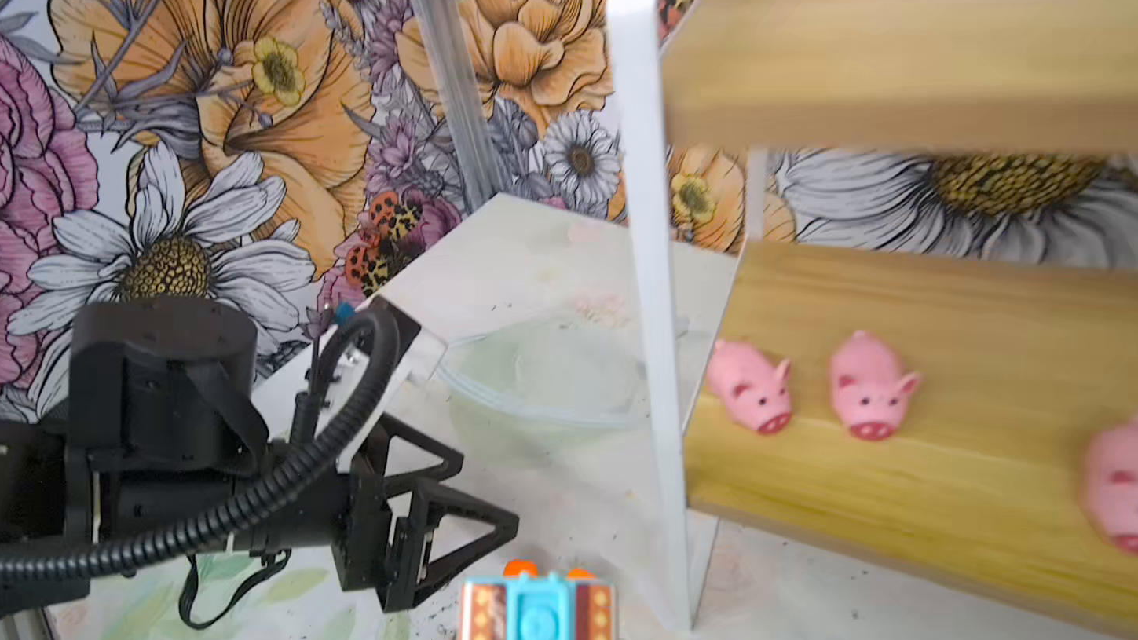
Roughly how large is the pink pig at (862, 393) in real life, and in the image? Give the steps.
True size ≈ 3.7 cm
Edge pixels: (840, 418), (897, 357)
Size in the image = √((897 - 840)² + (418 - 357)²) = 83 px
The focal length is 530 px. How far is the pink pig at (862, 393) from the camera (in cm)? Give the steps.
Depth = focal length × true size / size in the image = 530 × 3.7 / 83 = 23.6 cm
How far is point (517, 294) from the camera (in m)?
0.649
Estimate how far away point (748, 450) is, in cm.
26.1
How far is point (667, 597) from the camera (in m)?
0.383
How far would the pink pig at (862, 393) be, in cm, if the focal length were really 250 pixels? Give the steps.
Depth = focal length × true size / size in the image = 250 × 3.7 / 83 = 11.1 cm
